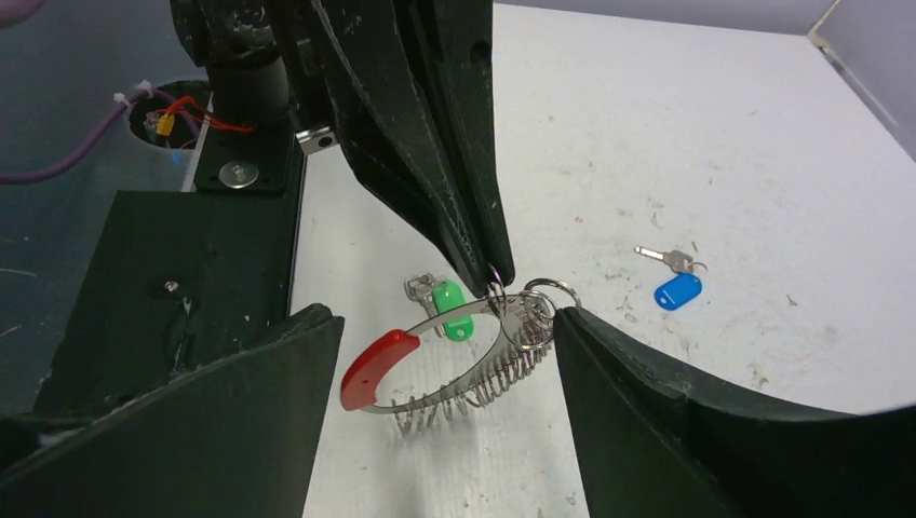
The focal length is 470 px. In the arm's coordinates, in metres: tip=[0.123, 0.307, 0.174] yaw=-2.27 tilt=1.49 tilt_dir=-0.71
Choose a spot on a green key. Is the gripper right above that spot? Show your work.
Green key: at (446, 291)
Where the gripper would land: (408, 449)
Offset right in the picture ≈ 0.022 m
Offset up in the picture ≈ 0.112 m
Picture right, in the arm's axes = (cos(yaw), sin(yaw)) = (cos(-2.27), sin(-2.27)) = (-0.644, -0.765)
Picture up, in the arm's axes = (-sin(yaw), cos(yaw)) = (0.765, -0.644)
Move = offset right × picture right + offset up × picture up = 0.022 × (-0.644, -0.765) + 0.112 × (0.765, -0.644) = (0.072, -0.089) m
New position = tip + move = (0.123, 0.307) + (0.072, -0.089) = (0.195, 0.218) m
Length of the move = √(0.072² + (-0.089)²) = 0.114 m
Lined up (within 0.02 m)? 0.114 ≥ 0.02, so no
